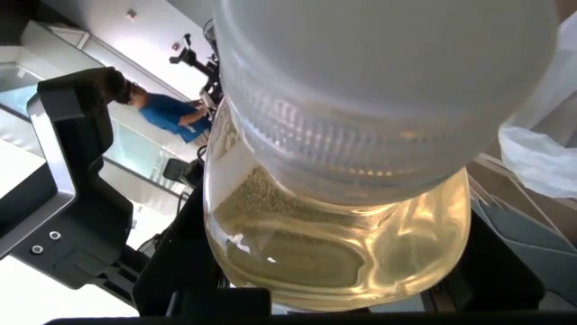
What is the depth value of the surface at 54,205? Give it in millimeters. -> 238
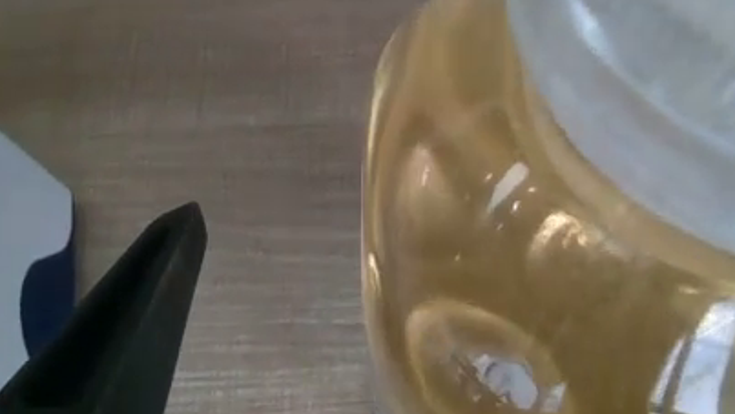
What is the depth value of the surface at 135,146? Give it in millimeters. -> 239
